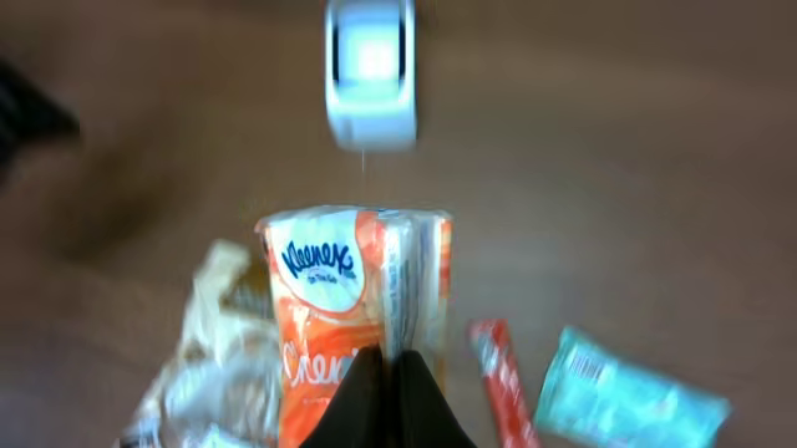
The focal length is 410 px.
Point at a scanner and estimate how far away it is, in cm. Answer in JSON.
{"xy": [369, 75], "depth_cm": 38.9}
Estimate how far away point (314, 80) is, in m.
0.480
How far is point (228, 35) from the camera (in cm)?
52.1
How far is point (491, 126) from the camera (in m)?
0.429
